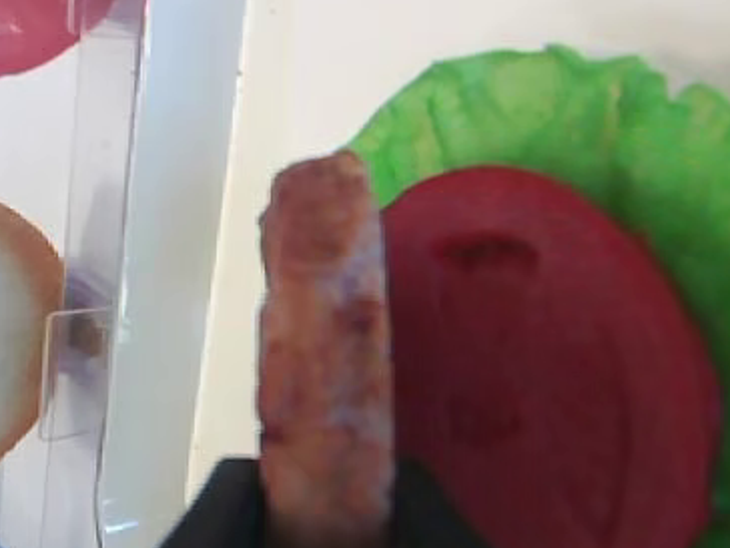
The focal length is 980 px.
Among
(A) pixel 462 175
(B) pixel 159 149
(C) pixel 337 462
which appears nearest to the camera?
(C) pixel 337 462

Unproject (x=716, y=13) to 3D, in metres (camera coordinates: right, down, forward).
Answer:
(0.056, -0.041, 0.162)

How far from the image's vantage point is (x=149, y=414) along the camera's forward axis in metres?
0.269

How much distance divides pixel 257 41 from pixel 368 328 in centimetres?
15.5

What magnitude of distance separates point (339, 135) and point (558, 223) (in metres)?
0.086

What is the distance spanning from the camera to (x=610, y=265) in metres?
0.144

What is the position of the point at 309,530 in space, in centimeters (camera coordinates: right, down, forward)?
(-0.6, 2.7, 10.1)

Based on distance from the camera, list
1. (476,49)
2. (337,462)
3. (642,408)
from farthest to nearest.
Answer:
(476,49) → (642,408) → (337,462)

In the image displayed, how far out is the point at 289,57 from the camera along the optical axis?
0.235 m

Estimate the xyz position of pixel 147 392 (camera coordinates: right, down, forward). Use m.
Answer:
(-0.060, 0.033, 0.267)

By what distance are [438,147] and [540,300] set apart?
3.9 cm

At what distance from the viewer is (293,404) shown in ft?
0.333

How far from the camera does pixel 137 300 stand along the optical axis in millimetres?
257

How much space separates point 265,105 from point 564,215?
114mm

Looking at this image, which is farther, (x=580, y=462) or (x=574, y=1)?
(x=574, y=1)

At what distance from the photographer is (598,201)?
156 millimetres

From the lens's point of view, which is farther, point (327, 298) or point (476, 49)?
point (476, 49)

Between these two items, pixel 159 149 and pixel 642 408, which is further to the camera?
pixel 159 149

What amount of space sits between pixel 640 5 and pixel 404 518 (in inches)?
4.30

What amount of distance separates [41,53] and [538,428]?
0.590 ft

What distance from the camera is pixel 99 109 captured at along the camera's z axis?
296 mm

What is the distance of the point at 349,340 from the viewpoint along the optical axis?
10.3 cm

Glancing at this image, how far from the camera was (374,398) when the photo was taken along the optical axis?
0.103m
